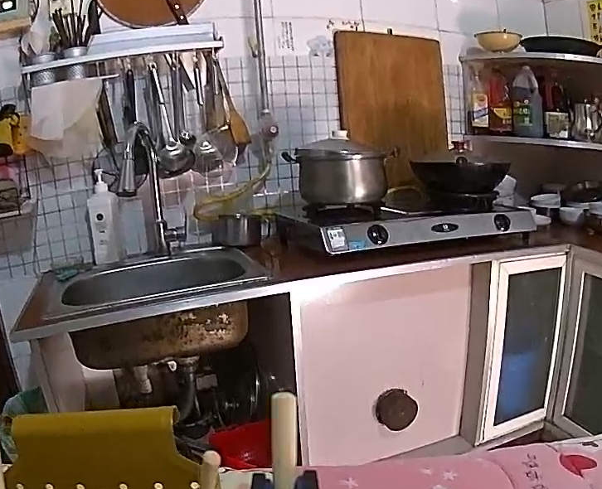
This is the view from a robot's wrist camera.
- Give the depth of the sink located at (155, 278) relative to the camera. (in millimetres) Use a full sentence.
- The sink located at (155, 278) appears at a camera distance of 1239 millimetres.
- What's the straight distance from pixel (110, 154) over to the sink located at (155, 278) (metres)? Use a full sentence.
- The distance from pixel (110, 154) to the sink located at (155, 278) is 0.453 metres.
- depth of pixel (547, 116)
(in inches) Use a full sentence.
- Seen from the camera, pixel (547, 116) lies at a depth of 68.5 inches.
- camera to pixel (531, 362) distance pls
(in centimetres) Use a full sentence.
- Pixel (531, 362) is at a depth of 146.8 centimetres.
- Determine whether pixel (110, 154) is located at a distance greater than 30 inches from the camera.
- yes
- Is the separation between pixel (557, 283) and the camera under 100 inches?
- yes
